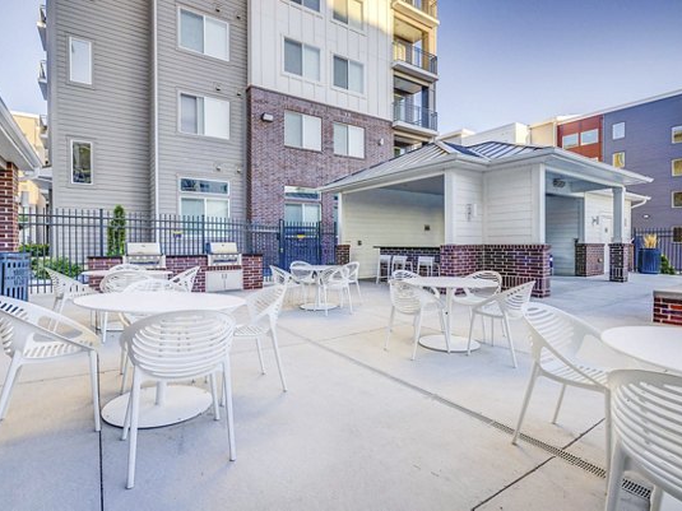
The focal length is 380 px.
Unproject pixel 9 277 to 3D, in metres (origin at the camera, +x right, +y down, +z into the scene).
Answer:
(-5.33, 0.35, 6.02)

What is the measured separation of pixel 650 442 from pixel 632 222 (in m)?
25.7

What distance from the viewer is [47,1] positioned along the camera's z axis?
32.9 ft

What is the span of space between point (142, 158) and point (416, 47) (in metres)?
12.1

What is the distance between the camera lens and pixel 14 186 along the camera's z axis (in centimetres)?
673

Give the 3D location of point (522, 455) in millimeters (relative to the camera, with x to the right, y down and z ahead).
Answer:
(1015, 1123, 2152)

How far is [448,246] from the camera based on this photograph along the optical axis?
8161 millimetres

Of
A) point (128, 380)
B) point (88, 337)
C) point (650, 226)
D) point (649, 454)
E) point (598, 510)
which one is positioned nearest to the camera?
point (649, 454)

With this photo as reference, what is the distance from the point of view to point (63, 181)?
32.7 ft

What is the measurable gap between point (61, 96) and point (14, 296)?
669cm

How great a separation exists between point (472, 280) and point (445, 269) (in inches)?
158

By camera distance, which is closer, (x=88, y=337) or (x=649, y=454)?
(x=649, y=454)

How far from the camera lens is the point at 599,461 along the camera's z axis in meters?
2.09

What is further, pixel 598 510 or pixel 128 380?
pixel 128 380

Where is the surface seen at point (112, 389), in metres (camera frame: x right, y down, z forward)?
(-1.85, 1.08, 3.04)

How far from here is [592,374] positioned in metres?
2.02

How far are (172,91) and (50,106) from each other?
3.14 metres

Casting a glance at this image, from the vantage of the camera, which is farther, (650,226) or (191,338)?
(650,226)

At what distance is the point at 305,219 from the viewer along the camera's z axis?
1309 centimetres

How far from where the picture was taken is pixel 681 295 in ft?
16.0

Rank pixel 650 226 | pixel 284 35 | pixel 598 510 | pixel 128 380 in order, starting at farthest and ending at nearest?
pixel 650 226 > pixel 284 35 > pixel 128 380 > pixel 598 510

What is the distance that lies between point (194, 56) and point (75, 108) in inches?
146

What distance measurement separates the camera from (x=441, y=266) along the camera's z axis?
8.27 meters
